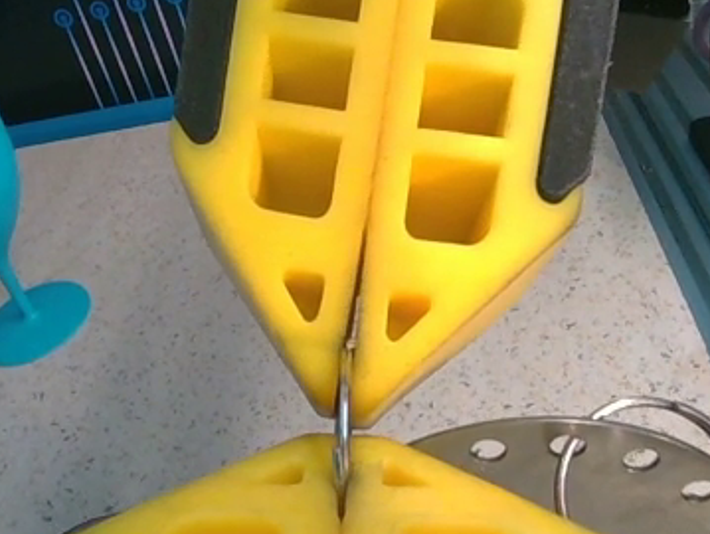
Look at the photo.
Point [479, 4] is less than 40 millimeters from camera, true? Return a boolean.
False
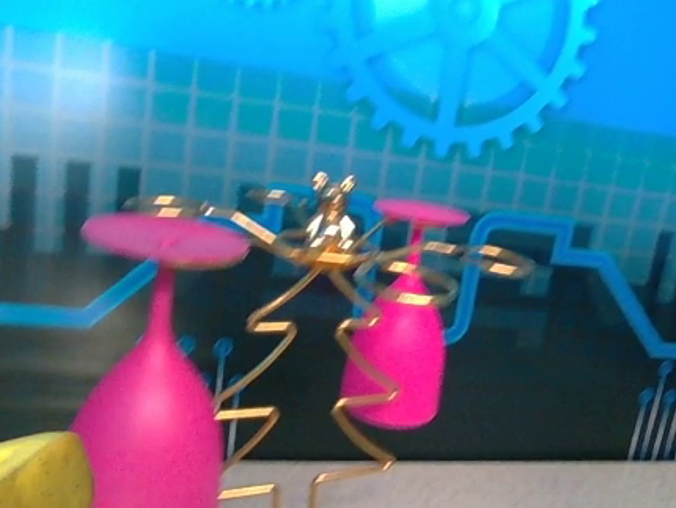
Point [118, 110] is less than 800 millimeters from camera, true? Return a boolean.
True
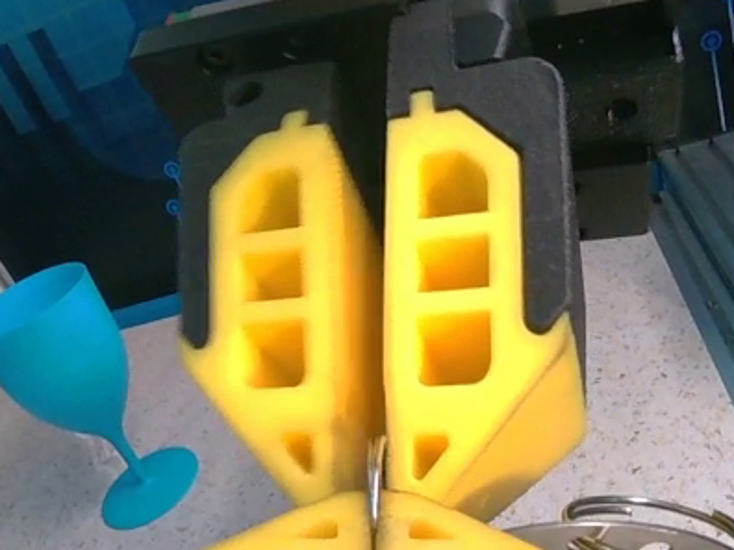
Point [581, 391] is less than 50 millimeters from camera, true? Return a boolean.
False
